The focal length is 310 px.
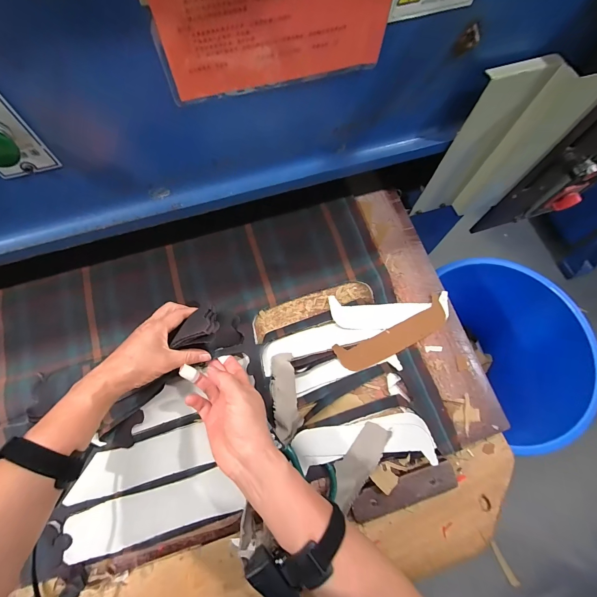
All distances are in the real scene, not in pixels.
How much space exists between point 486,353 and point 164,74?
140.8cm

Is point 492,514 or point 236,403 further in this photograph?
point 492,514

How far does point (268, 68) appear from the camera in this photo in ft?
1.033

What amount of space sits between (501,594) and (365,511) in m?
1.465

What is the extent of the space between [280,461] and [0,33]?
43.8 cm

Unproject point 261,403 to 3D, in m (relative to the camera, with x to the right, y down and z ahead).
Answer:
(-0.046, 0.126, 0.358)

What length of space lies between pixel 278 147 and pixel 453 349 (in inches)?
15.42

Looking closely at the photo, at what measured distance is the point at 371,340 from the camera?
1.545ft

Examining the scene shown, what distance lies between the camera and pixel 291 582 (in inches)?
11.83

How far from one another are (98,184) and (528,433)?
4.852 ft

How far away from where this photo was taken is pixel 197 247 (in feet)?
1.672

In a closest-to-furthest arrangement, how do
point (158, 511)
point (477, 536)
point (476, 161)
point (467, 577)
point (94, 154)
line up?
point (94, 154), point (158, 511), point (477, 536), point (476, 161), point (467, 577)

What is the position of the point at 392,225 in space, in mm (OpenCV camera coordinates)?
(163, -126, 553)

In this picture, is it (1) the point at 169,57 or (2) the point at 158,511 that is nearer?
(1) the point at 169,57

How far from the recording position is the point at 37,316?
455 mm

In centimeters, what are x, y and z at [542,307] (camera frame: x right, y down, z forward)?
(78.7, 3.3, 102.6)

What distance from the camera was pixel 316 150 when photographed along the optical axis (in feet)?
1.404

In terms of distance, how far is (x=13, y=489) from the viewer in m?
0.254

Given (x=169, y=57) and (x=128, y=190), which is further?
(x=128, y=190)

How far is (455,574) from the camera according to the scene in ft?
4.290

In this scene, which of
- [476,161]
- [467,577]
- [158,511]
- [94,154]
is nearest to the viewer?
[94,154]

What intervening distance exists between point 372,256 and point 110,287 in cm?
42.3

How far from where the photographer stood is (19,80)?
0.259 m
